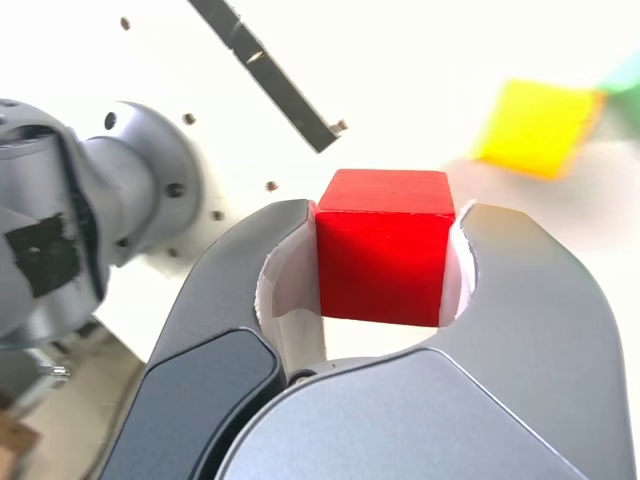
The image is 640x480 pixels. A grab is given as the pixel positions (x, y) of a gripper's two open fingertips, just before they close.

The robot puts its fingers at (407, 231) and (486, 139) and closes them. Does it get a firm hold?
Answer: No

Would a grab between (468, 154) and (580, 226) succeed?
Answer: No

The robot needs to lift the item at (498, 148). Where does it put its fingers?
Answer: [[477, 171], [577, 55]]

